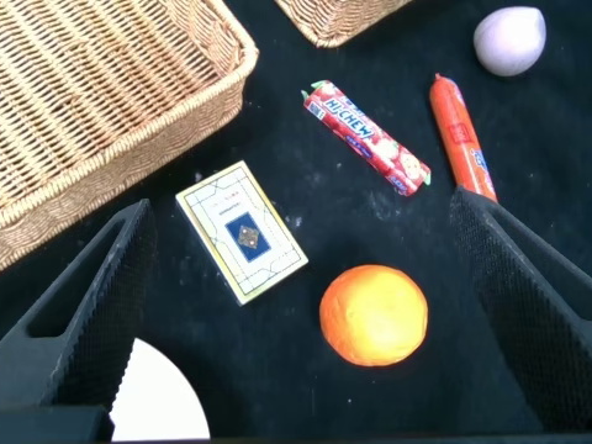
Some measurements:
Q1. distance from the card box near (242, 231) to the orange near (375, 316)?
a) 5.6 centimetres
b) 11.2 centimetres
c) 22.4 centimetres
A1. b

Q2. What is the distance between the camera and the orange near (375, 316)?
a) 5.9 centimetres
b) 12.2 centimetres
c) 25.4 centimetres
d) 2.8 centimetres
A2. c

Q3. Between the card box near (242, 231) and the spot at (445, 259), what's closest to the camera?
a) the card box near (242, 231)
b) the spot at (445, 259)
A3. a

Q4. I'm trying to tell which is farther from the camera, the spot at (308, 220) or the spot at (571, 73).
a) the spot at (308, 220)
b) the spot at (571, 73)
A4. b

